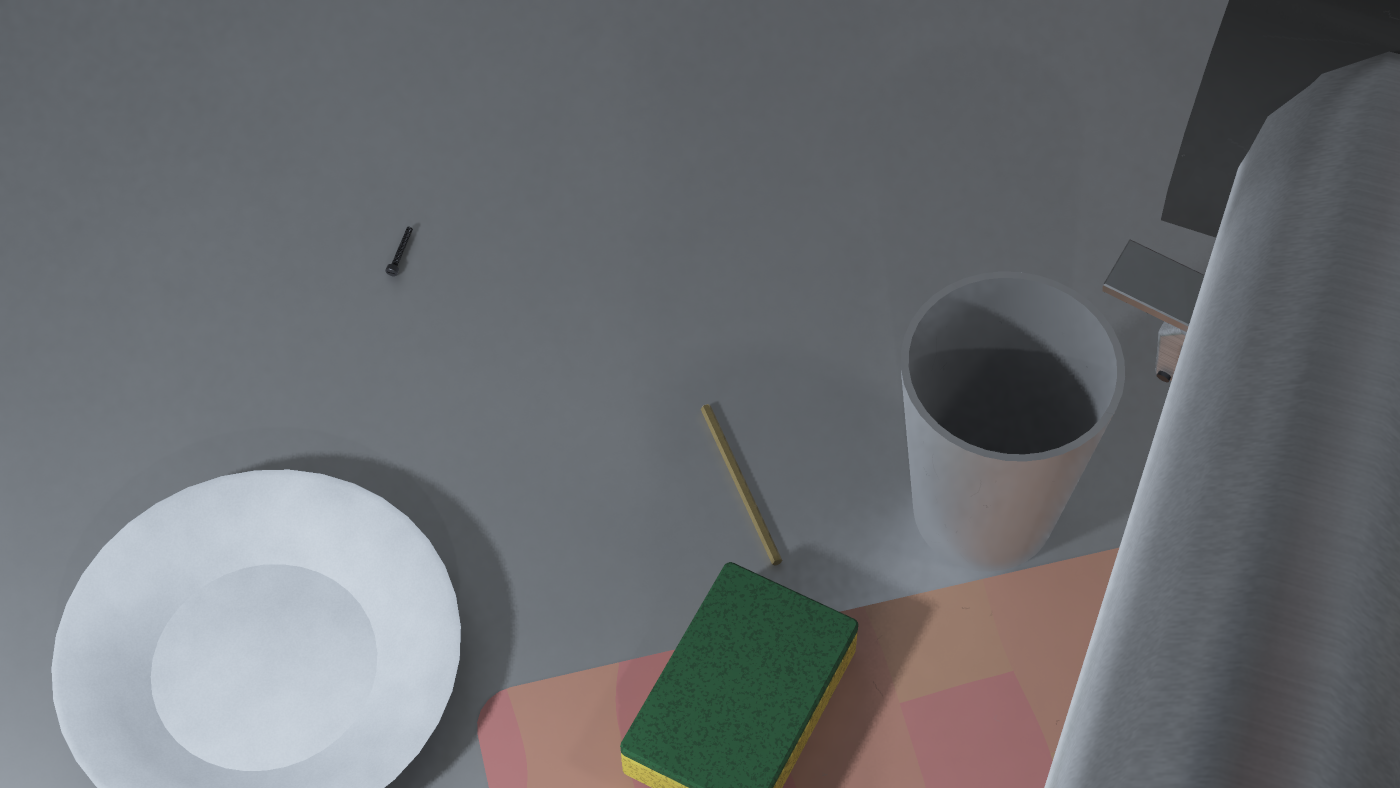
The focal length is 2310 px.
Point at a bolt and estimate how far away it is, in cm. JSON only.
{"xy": [397, 257], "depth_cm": 103.1}
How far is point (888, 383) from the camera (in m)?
0.999
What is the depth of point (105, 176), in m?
1.061
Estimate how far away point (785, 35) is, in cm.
110.0
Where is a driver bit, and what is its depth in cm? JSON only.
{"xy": [741, 485], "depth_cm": 96.9}
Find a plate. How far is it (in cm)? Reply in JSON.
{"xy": [257, 640], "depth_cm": 93.5}
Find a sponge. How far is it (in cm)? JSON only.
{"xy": [740, 688], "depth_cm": 89.6}
